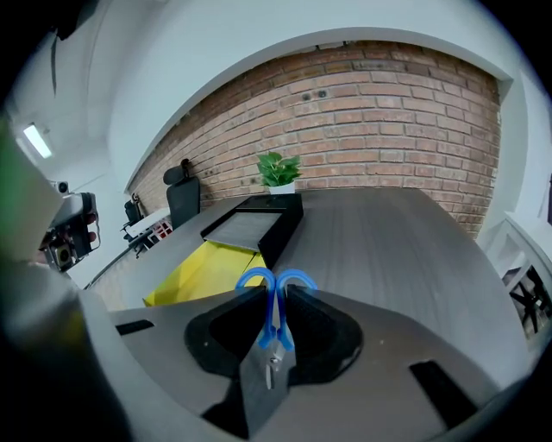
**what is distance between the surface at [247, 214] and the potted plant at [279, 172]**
Around 181 mm, point to point.

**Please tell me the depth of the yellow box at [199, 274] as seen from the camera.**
Somewhere near 270 mm.

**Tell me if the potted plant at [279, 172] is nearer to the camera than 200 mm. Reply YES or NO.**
NO

